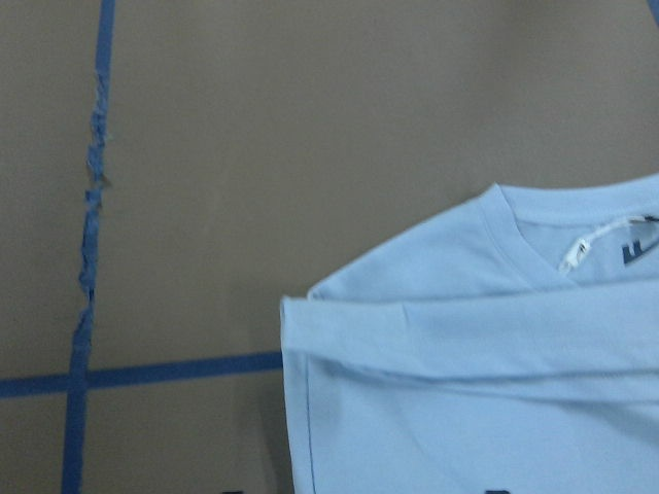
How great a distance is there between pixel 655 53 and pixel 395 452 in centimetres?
32.7

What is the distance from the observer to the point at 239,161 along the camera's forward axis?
0.935ft

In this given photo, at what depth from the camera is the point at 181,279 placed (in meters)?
0.26

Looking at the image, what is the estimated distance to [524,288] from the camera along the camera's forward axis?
26.5cm

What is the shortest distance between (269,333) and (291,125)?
129 millimetres

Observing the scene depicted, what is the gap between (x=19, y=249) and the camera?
0.847 ft

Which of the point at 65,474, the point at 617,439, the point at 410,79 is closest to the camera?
the point at 65,474

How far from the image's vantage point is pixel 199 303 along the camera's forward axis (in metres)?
0.26

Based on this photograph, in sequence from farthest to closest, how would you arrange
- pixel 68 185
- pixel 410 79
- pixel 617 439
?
pixel 410 79 → pixel 68 185 → pixel 617 439

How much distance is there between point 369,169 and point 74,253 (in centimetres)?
17.2

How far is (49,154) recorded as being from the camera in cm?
27.7

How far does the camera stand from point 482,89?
0.32 metres

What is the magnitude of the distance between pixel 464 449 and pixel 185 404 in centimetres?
14.1

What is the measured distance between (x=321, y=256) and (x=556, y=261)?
0.439 feet

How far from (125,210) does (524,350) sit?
0.23m

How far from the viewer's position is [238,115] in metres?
0.29

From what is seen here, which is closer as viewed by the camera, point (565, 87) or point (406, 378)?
point (406, 378)

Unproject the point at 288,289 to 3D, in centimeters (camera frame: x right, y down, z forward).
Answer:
(-2.2, 2.2, 26.0)

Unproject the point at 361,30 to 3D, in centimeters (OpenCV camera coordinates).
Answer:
(2.2, -14.9, 32.4)

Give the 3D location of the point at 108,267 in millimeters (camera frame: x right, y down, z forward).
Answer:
(-120, 9, 259)

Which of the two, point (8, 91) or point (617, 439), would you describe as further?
point (8, 91)

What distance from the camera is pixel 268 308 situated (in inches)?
10.09
